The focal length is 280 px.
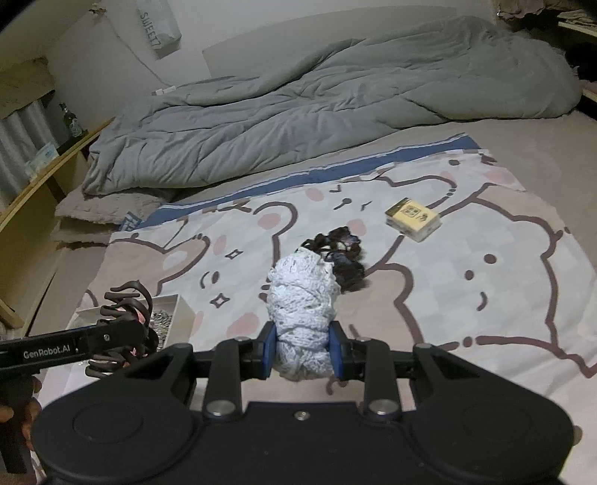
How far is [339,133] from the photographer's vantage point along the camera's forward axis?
0.67 metres

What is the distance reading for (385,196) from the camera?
46.9 centimetres

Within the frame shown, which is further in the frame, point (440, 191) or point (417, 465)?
point (440, 191)

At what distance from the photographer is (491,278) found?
0.30 meters

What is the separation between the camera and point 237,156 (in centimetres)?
69.6

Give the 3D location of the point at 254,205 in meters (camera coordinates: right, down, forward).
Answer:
(-0.103, -0.110, 0.556)

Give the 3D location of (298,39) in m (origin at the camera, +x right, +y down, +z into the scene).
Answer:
(-0.024, -0.881, 0.859)

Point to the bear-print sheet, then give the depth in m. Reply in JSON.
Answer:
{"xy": [484, 268], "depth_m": 0.311}

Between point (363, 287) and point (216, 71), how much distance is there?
1.13m

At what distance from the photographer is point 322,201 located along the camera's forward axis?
0.51m

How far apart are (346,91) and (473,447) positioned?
0.83 meters

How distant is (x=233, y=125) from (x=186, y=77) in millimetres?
585

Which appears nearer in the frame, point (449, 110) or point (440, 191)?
point (440, 191)

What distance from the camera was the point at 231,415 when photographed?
0.05 metres

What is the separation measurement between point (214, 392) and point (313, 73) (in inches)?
40.64

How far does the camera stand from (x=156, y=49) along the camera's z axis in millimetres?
786

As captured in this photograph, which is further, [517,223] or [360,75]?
[360,75]

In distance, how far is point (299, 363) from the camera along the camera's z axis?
0.12 m
